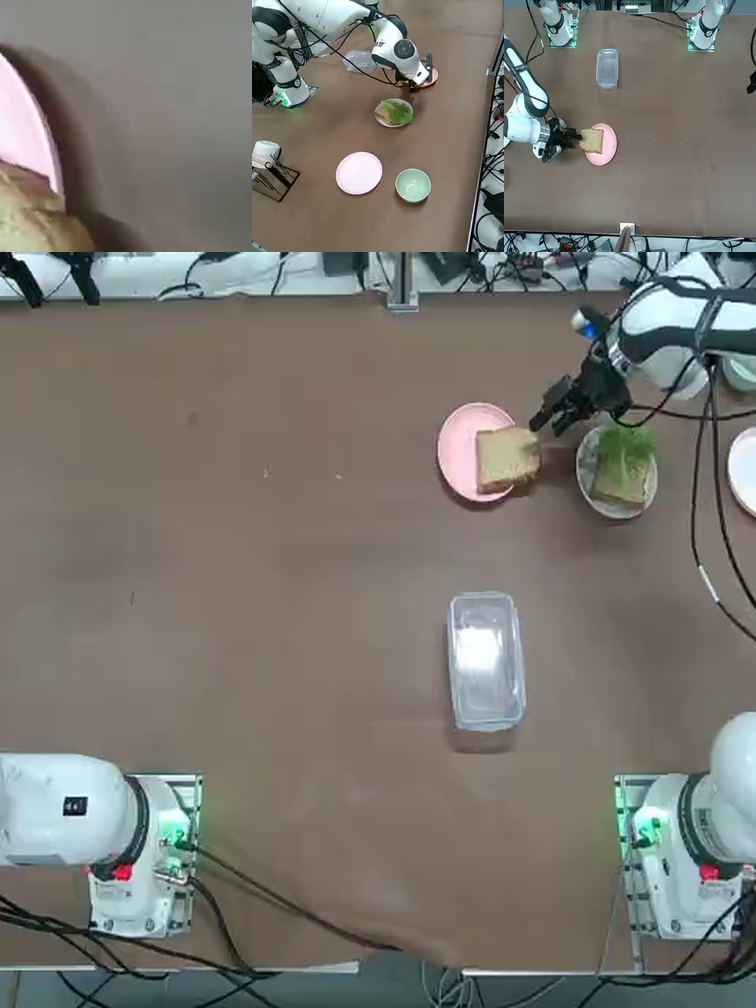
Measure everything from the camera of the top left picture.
[INFO] the surface at column 84, row 106 camera distance: 23.8 cm
[INFO] dist the surface at column 20, row 59 to the surface at column 48, row 209: 9.8 cm
[INFO] the surface at column 39, row 76 depth from viewpoint: 25.2 cm
[INFO] d(the surface at column 151, row 67, the surface at column 181, row 131): 3.2 cm
